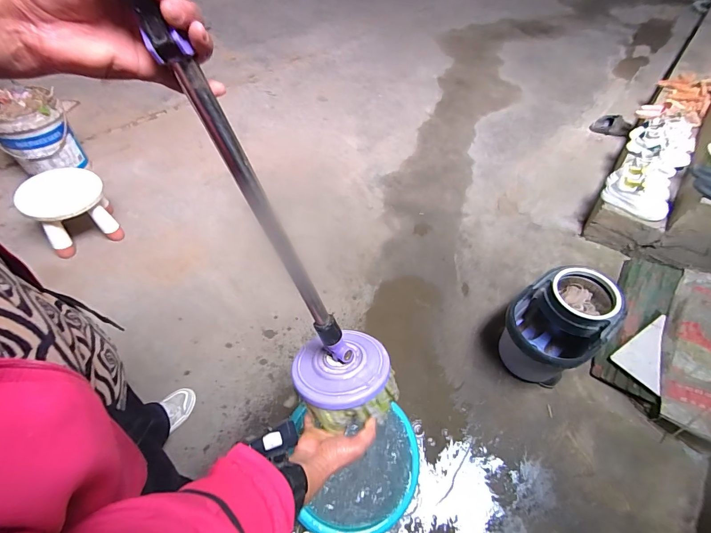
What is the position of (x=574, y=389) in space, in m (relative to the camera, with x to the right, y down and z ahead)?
(0.764, 0.431, 1.173)

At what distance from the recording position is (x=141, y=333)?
121.7 centimetres

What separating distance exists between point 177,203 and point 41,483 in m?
1.761

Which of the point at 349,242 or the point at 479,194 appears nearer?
the point at 349,242

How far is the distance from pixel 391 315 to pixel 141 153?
1613mm

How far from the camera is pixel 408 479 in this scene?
37.20 inches

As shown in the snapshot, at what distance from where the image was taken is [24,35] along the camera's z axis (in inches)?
8.75

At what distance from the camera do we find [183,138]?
2010 mm

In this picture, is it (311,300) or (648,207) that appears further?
(648,207)

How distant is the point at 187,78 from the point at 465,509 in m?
1.271

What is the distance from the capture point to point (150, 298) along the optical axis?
132.8 cm

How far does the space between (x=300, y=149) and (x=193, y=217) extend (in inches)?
27.58

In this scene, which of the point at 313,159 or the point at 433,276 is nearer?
the point at 433,276

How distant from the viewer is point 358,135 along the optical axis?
210.4cm

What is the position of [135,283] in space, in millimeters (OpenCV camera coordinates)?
(-894, 70, 1365)

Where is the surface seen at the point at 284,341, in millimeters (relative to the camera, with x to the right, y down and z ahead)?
(-271, 288, 1289)

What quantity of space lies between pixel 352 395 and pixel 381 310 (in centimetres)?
97.0

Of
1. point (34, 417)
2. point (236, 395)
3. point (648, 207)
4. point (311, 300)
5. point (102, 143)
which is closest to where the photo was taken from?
point (34, 417)

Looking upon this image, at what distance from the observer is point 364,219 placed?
5.661ft

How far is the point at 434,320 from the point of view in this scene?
141.5cm

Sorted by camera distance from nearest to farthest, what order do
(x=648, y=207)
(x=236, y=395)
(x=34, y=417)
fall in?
(x=34, y=417) → (x=236, y=395) → (x=648, y=207)

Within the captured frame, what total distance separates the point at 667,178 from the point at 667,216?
33.7cm

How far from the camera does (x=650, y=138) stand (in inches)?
70.83
